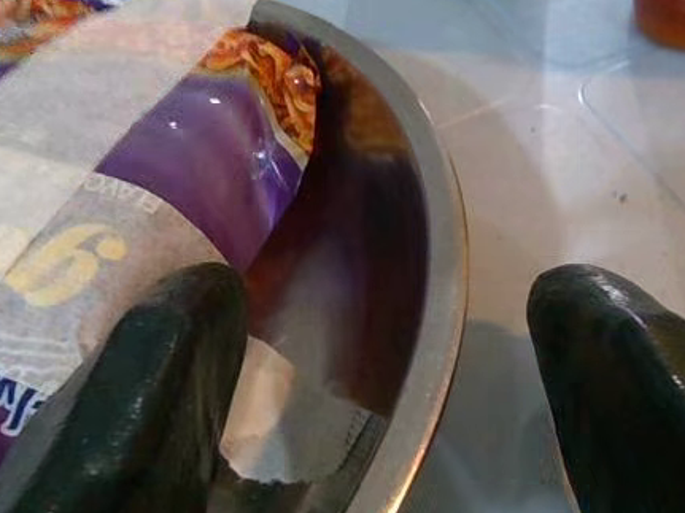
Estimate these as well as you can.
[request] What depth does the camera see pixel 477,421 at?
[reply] Its depth is about 10.1 centimetres.
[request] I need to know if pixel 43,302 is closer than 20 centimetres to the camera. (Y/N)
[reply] Y
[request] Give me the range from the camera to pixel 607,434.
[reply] Close to 7.6 centimetres.
